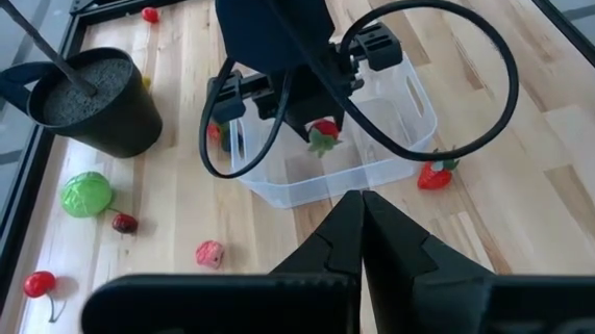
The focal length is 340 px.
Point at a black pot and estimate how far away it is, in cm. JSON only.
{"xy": [121, 130], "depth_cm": 38.5}
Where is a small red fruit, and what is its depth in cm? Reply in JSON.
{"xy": [123, 224], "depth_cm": 36.2}
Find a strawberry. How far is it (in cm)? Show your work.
Location: (434, 179)
Opposite edges: (420, 174), (451, 174)
Size in pixels = 451 − 420 = 31 px
True size ≈ 3.1 cm
Distance from the camera = focal length × true size / size in pixels = 340 × 3.1 / 31 = 34.0 cm
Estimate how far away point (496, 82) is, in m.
0.419
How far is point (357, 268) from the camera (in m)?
0.060
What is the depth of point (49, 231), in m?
0.387
